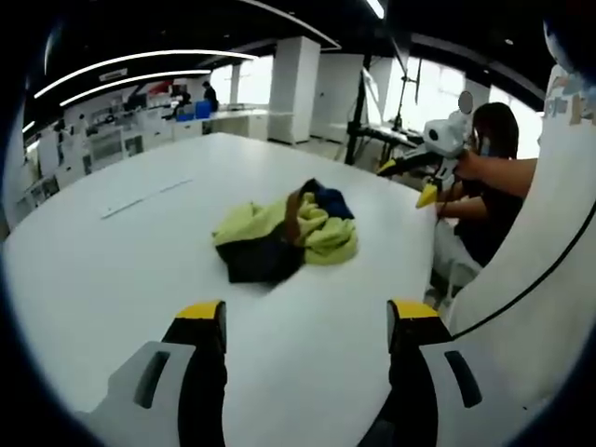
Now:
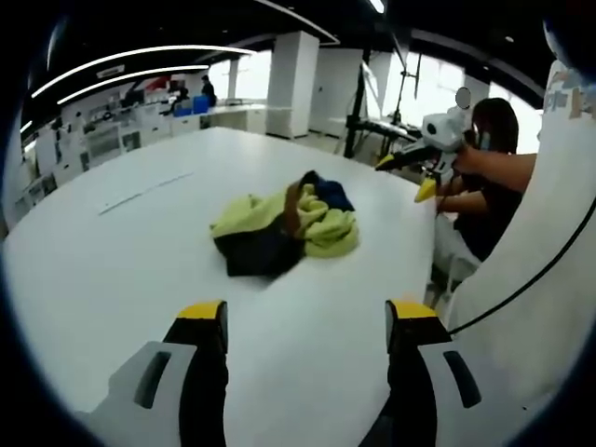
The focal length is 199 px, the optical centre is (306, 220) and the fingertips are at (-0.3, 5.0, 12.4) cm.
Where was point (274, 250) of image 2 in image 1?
[274, 258]
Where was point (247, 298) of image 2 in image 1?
[247, 303]
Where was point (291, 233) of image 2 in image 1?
[292, 241]
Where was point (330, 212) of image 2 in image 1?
[329, 221]
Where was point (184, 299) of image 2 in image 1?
[184, 300]
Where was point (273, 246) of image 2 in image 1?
[273, 253]
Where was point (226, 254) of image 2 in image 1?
[228, 261]
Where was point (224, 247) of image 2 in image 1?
[226, 254]
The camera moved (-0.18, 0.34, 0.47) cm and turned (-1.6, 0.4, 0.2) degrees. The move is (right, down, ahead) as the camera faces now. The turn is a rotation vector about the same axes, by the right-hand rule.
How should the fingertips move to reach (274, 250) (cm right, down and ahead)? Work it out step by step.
In image 1: (274, 258)
Lens distortion: small
Without the rotation = (274, 258) rotated by (1.6, -0.4, -0.2) degrees = (273, 252)
Disparity in y = 252 - 250 = 2 px, too small to triangulate
Depth by eye ≈ 23.4 cm
Right of the camera = (x - centre x) × depth / focal length = (274 - 306) × 23.4 / 199 = -3.8 cm
Down from the camera = (y - centre y) × depth / focal length = (250 - 220) × 23.4 / 199 = 3.5 cm
Offset = (right, down, depth) - fingertips = (-3.8, 3.5, 23.4) - (-0.3, 5.0, 12.4) = (-3.5, -1.5, 11.0) cm
Is that point where the fingertips would close? no
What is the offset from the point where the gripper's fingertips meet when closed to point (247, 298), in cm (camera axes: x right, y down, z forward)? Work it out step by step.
In image 1: (247, 303)
Lens distortion: small
Without the rotation = (247, 303) rotated by (1.6, -0.4, -0.2) degrees = (246, 297)
Disparity in x = 246 - 247 = -1 px, too small to triangulate
Depth by eye ≈ 19.9 cm
Right of the camera ≈ -6.4 cm
Down from the camera ≈ 8.5 cm
Offset = (right, down, depth) - fingertips = (-6.4, 8.5, 19.9) - (-0.3, 5.0, 12.4) = (-6.1, 3.5, 7.5) cm
Is that point where the fingertips would close? no
